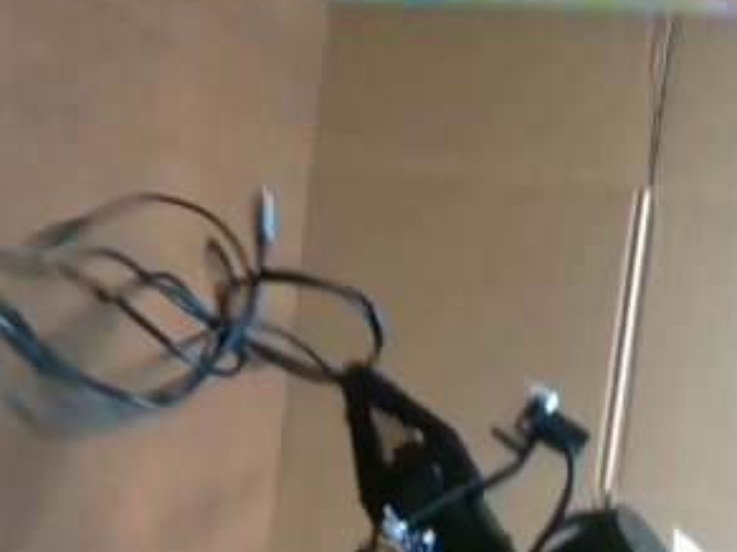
[INFO] est. distance the surface at (624, 548) to the surface at (333, 294): 713 millimetres
[INFO] farther target (the surface at (376, 495), the surface at (302, 122)): The surface at (302, 122)
[INFO] the surface at (624, 548) depth from viewpoint: 417 millimetres
[INFO] estimated depth of the surface at (130, 239): 716 millimetres
[INFO] true distance the surface at (535, 482) to the surface at (376, 495): 556 millimetres
[INFO] estimated depth of the surface at (535, 482): 964 millimetres
[INFO] the surface at (434, 297) camera range: 1061 millimetres
